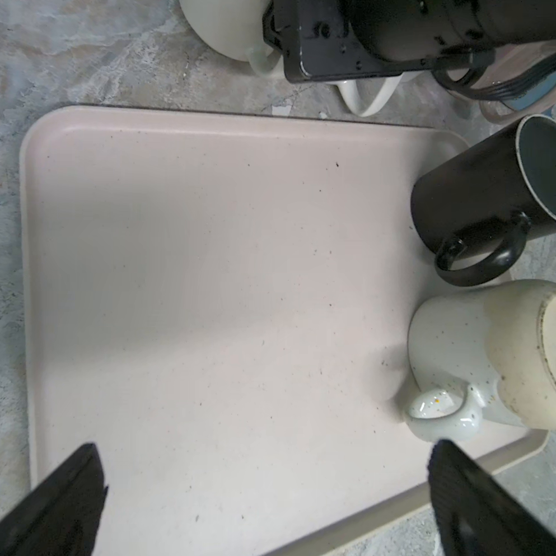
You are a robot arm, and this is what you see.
<question>For a student exercise: find the displacement, in the gripper frame, from the fingertips to the black mug at (513, 192).</question>
<answer>Estimate: 6.6 inches to the right, 0.1 inches up and 6.9 inches forward.</answer>
<question>Side offset from my fingertips to the tray at (229, 271)?</question>
<answer>For the tray at (229, 271): 0.8 inches to the left.</answer>
<question>Please report the distance between the fingertips and the cream mug at (509, 350).</question>
<answer>Something like 7.6 inches.</answer>
